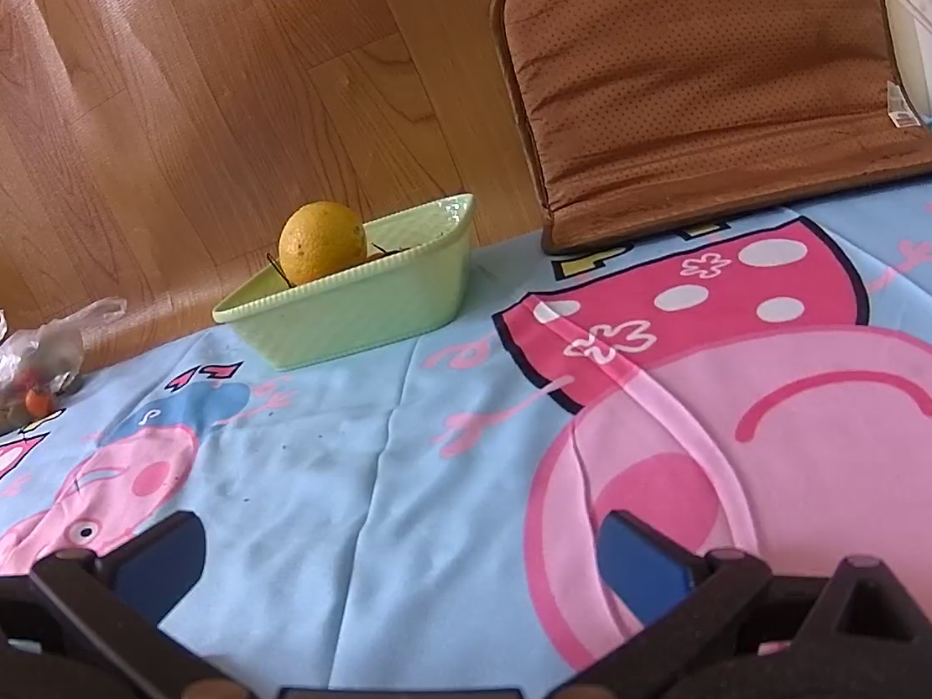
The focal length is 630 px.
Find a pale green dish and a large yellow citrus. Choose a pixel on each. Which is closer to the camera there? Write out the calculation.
Pale green dish: pixel (393, 298), depth ≈ 36.4 cm
Large yellow citrus: pixel (323, 237), depth ≈ 41.3 cm
Depths: 36.4 < 41.3
Answer: pale green dish
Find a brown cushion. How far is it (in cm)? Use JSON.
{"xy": [710, 67], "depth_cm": 43.9}
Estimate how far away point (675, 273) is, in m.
0.321
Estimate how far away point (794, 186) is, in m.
0.339
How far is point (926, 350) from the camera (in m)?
0.178
